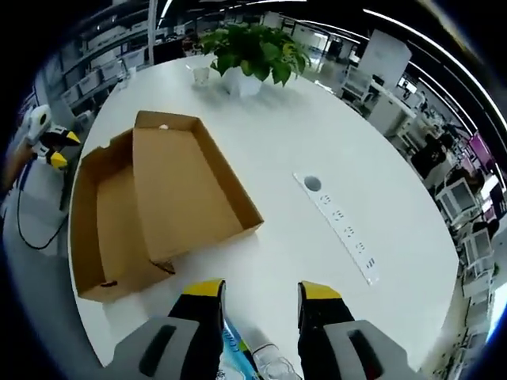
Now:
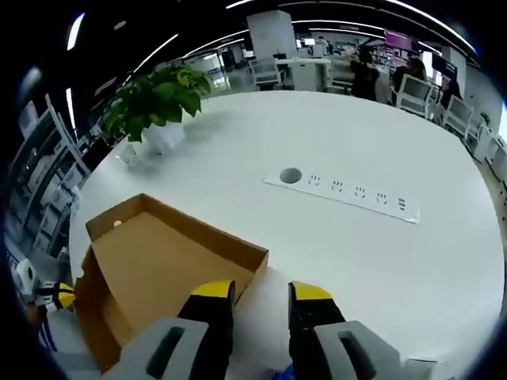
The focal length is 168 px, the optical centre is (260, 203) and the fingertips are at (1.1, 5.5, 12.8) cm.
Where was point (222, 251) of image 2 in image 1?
[232, 201]
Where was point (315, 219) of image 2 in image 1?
[307, 226]
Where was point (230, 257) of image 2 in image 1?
[235, 209]
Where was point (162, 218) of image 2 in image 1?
[202, 147]
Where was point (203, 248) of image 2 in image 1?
[221, 191]
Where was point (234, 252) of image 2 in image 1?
[241, 207]
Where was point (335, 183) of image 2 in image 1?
[338, 212]
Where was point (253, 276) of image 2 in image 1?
[241, 232]
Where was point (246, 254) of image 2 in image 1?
[248, 214]
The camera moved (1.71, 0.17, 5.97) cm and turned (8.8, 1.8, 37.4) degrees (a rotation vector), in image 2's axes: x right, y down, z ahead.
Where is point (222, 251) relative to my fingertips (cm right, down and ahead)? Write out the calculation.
Same point in image 1: (232, 201)
Lens distortion: too large to triangulate
Depth ~ 20.8 cm
Right of the camera ~ -5.0 cm
Down from the camera ~ 6.3 cm
Offset = (right, down, depth) - fingertips = (-5.0, 6.3, 20.8) - (1.1, 5.5, 12.8) = (-6.1, 0.8, 8.0) cm
Would the fingertips close on that exact spot? no
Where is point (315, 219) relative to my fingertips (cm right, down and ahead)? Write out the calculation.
Same point in image 1: (307, 226)
Lens distortion: small
Without the rotation = (307, 226) rotated by (-8.8, -1.8, -37.4) degrees = (315, 218)
Shift in y = 218 - 219 = -1 px, too small to triangulate
Depth ~ 24.0 cm
Right of the camera ~ 8.2 cm
Down from the camera ~ 2.5 cm
Offset = (right, down, depth) - fingertips = (8.2, 2.5, 24.0) - (1.1, 5.5, 12.8) = (7.1, -3.0, 11.2) cm
Would the fingertips close on that exact spot? no
